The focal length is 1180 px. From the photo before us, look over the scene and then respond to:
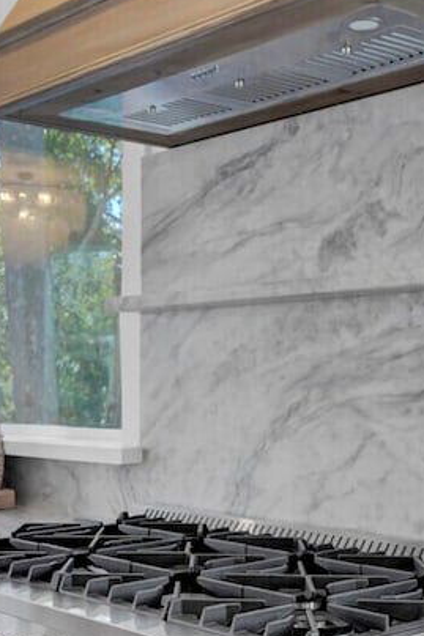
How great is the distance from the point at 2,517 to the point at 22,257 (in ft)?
2.72

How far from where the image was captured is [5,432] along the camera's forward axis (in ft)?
11.2

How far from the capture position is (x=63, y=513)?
2970mm

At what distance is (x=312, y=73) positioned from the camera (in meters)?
2.10

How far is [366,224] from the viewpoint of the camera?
86.5 inches

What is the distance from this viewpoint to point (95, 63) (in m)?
2.03

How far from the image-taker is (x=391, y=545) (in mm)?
2082

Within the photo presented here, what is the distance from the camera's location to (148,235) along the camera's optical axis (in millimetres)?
2734

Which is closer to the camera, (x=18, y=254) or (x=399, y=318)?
(x=399, y=318)

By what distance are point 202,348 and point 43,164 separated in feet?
3.39

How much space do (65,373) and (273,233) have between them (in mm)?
1048

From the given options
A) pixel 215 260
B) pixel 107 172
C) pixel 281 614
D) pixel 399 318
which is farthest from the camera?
pixel 107 172

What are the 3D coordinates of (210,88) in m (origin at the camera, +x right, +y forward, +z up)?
(0.00, 2.18, 0.41)

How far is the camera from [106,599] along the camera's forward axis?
1.79 m

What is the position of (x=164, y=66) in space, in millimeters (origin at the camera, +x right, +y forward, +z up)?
(-78, 1990, 412)

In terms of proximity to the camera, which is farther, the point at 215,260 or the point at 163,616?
the point at 215,260

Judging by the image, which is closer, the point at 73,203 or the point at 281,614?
the point at 281,614

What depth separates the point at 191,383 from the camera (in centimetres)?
260

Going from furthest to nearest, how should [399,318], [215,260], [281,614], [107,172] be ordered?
[107,172] > [215,260] > [399,318] > [281,614]

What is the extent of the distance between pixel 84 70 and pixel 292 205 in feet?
1.71

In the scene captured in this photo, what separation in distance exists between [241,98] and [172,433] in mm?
787

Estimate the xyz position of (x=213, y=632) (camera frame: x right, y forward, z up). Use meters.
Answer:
(0.00, 1.55, -0.42)

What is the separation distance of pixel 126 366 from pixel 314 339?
70cm
